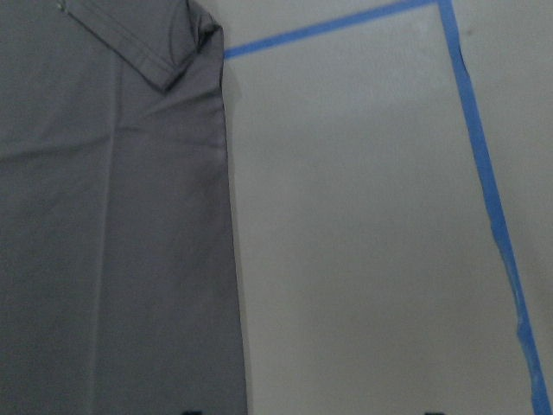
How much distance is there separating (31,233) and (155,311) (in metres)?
0.149

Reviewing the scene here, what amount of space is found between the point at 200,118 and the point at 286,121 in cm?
7.6

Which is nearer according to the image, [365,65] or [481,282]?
[481,282]

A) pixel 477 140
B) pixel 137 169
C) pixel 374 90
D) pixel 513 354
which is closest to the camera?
pixel 513 354

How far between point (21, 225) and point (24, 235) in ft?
0.036

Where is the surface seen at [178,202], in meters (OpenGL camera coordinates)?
(-0.083, 0.003, -0.335)

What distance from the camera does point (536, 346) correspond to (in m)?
0.254

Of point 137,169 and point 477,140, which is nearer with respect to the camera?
point 477,140

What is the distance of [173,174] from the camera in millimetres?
341

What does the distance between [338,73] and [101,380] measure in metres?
0.314

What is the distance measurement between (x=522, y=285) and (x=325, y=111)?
18.5cm

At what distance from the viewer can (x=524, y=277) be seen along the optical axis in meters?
0.262

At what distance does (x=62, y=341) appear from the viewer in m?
0.339

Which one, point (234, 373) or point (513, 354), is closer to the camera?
point (513, 354)

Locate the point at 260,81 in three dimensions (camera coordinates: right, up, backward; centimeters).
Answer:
(-1.4, 10.5, -33.6)

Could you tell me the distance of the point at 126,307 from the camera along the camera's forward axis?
1.083 ft

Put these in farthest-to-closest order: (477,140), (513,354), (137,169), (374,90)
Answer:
(137,169)
(374,90)
(477,140)
(513,354)

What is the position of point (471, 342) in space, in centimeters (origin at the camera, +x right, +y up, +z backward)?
(12.8, -9.0, -26.4)

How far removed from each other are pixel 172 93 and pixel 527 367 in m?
0.339

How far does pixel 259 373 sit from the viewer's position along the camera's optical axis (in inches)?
11.58

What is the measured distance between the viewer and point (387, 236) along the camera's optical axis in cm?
28.9

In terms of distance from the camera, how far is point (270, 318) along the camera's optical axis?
11.77 inches

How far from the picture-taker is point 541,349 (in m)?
0.253
